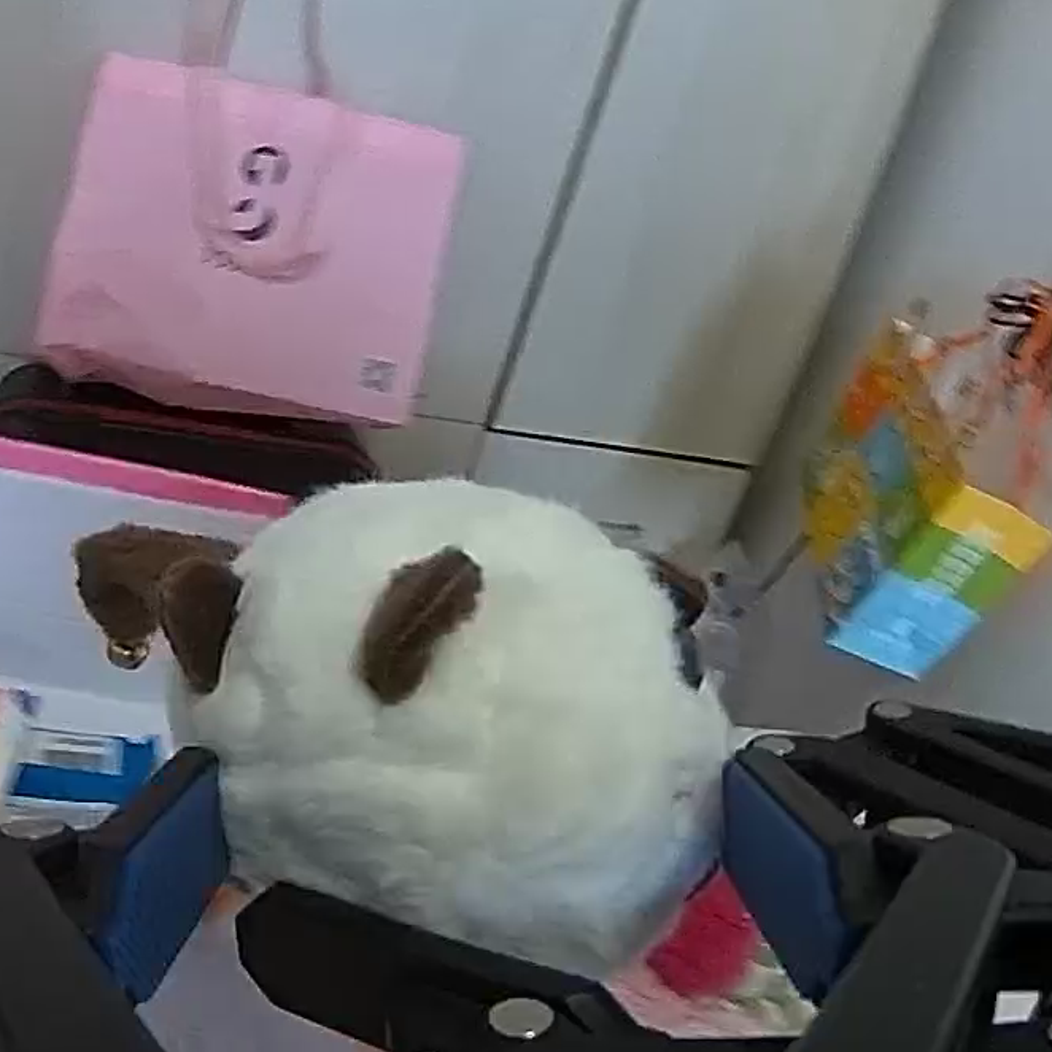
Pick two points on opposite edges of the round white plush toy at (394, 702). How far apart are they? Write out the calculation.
Real span ≈ 5.5 cm
Edges: (345, 899), (450, 478)
Span in pixels = √((450 - 345)² + (899 - 478)²) = 434 px
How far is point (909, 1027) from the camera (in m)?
0.07
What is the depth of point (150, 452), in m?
0.95
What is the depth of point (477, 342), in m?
1.19
